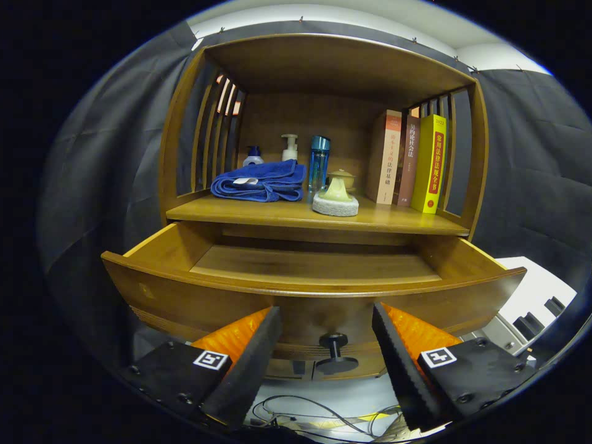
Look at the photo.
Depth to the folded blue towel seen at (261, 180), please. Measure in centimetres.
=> 39.5 centimeters
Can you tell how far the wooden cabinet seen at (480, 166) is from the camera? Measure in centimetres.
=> 23.4 centimeters
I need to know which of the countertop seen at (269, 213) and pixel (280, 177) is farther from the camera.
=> pixel (280, 177)
